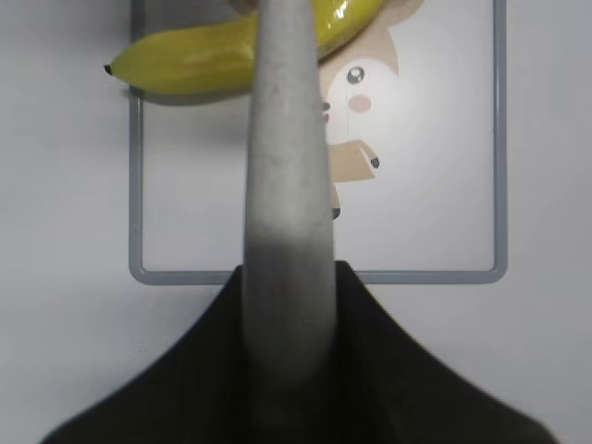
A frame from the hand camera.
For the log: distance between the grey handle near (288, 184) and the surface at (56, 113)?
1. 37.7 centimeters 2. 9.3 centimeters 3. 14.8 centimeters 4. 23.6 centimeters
4
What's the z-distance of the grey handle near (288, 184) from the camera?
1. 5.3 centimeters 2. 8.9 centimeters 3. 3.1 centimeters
2
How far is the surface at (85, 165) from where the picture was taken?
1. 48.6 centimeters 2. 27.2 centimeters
2
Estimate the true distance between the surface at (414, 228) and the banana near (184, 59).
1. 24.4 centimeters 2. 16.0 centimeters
2
